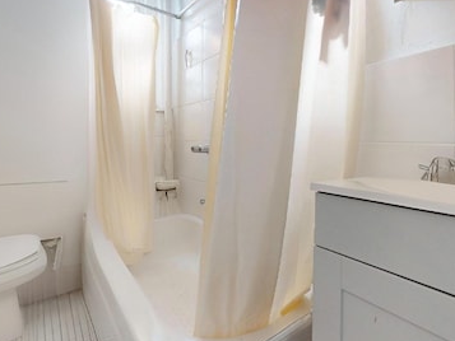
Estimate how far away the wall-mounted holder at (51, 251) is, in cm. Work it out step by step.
Opposite edges: (53, 237), (53, 270)
True size ≈ 19.5 cm
Size in pixels = 270 − 237 = 33 px
Focal length ≈ 270 px
Distance = focal length × true size ÷ size in pixels = 270 × 19.5 ÷ 33 = 159.5 cm
